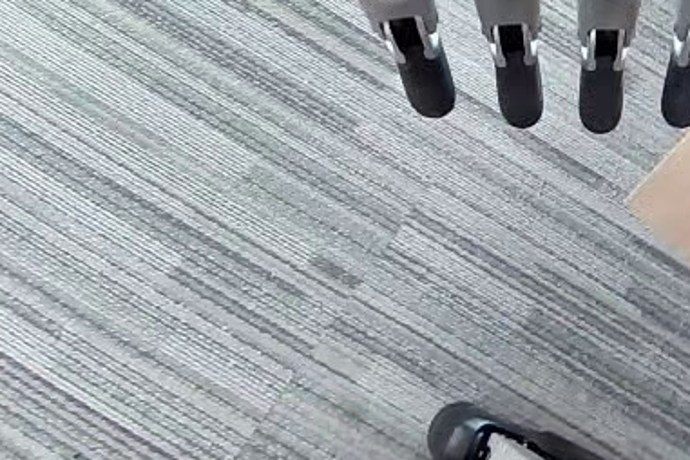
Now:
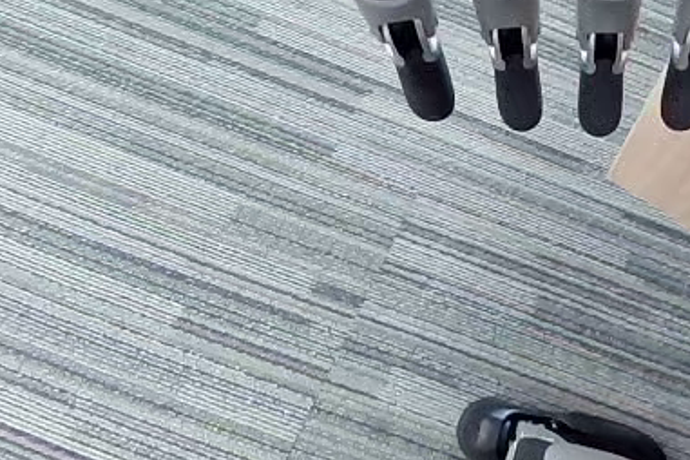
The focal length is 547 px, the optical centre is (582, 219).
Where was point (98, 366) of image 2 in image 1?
[90, 303]
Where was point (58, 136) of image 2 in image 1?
[86, 64]
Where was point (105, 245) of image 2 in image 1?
[116, 182]
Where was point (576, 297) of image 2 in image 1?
[571, 316]
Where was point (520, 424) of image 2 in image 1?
[493, 437]
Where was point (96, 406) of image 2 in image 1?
[81, 342]
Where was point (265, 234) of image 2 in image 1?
[274, 199]
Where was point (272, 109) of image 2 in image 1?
[303, 72]
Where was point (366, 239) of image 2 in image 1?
[373, 221]
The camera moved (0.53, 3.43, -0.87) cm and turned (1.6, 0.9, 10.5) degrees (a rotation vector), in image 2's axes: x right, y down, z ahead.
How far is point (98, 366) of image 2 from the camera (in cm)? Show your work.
In image 1: (90, 303)
Lens distortion: small
Without the rotation = (90, 303) rotated by (-1.6, -0.9, -10.5) degrees = (96, 411)
Parallax in y = 411 − 366 = 45 px
Pixels from centre = 411 − 219 = 192 px
Depth = (focal length × move down − pixels from centre × move ahead) ÷ parallax = (547 × 3.43 − 192 × (-0.87)) ÷ 45 = (1876.21 − (-167.04)) ÷ 45 = 2043.25 ÷ 45 = 45.4 cm
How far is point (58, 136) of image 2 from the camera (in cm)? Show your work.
In image 1: (86, 64)
Lens distortion: small
Without the rotation = (86, 64) rotated by (-1.6, -0.9, -10.5) degrees = (54, 172)
Parallax in y = 172 − 136 = 36 px
Pixels from centre = 172 − 219 = -47 px
Depth = (focal length × move down − pixels from centre × move ahead) ÷ parallax = (547 × 3.43 − (-47) × (-0.87)) ÷ 36 = (1876.21 − 40.89) ÷ 36 = 1835.32 ÷ 36 = 51.0 cm
